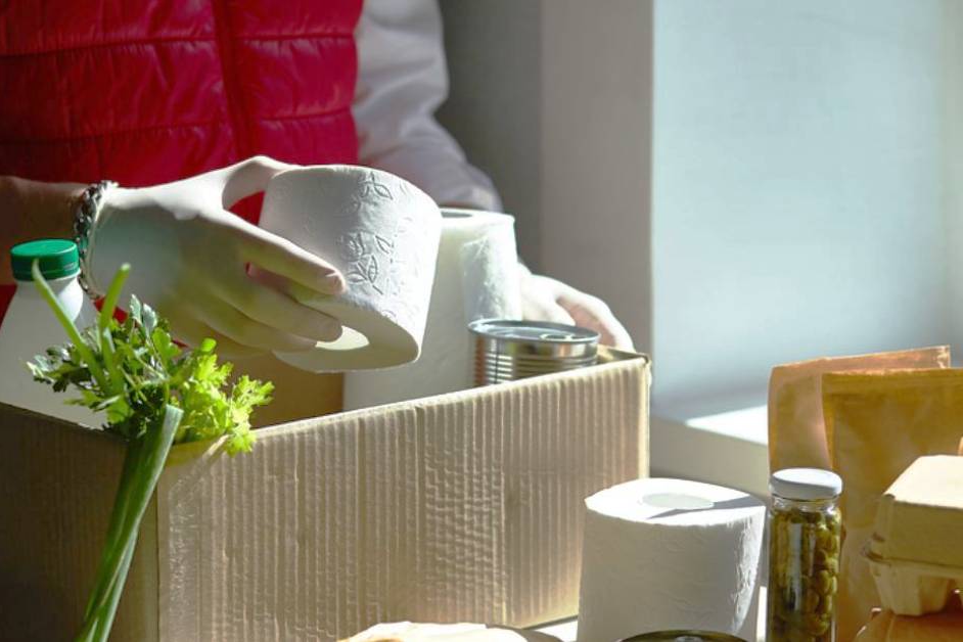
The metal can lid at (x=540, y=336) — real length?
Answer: 2.9 inches
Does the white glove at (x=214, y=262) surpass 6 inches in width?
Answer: Nope
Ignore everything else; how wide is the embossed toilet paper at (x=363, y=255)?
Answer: 4.4 inches
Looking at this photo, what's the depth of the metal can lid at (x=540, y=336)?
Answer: 49.3 inches
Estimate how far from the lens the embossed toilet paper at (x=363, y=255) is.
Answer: 45.2 inches
